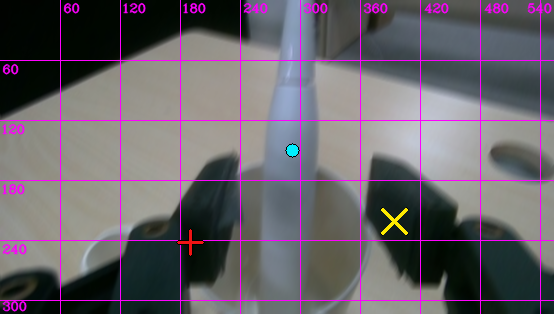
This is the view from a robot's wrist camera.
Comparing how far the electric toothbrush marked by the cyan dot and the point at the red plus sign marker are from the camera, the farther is the electric toothbrush marked by the cyan dot.
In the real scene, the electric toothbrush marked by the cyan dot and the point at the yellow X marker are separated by 4.9 centimeters, point to point.
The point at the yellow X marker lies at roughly 8.0 centimeters from the camera.
